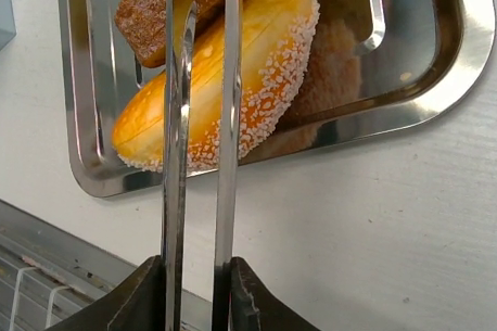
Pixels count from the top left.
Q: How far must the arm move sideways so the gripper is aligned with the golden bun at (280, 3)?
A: Right 3.3 centimeters.
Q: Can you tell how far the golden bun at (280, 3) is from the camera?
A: 17.3 centimeters.
